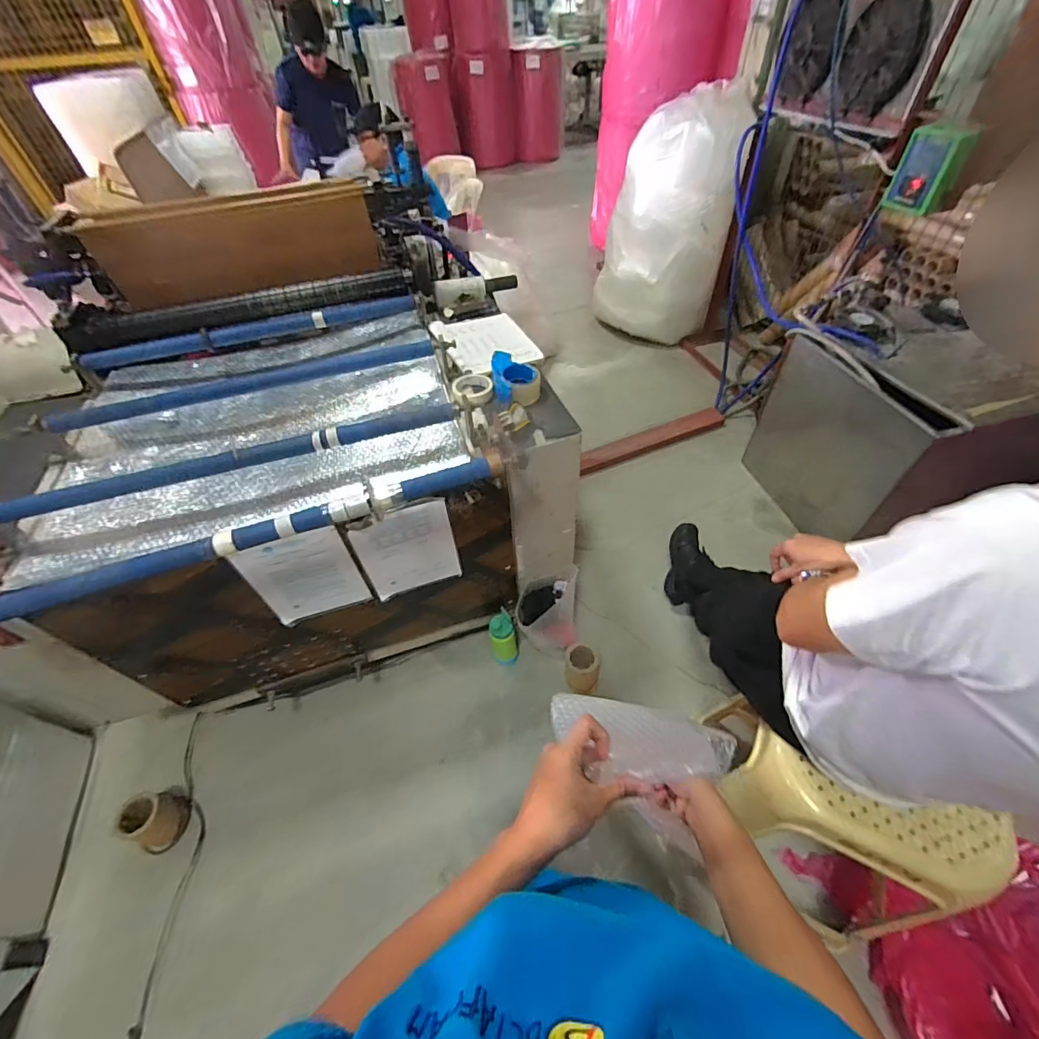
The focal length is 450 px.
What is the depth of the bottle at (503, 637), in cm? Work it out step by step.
Edge pixels: (501, 610), (512, 664)
True size ≈ 16.7 cm
Size in pixels = sqrt((512 - 501)^2 + (664 - 610)^2) = 55 px
Distance from the camera = focal length * true size / size in pixels = 450 * 16.7 / 55 = 136.6 cm
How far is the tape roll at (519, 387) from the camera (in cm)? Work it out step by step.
Edge pixels: (521, 363), (522, 406)
True size ≈ 9.8 cm
Size in pixels = sqrt((522 - 521)^2 + (406 - 363)^2) = 43 px
Distance from the camera = focal length * true size / size in pixels = 450 * 9.8 / 43 = 102.6 cm
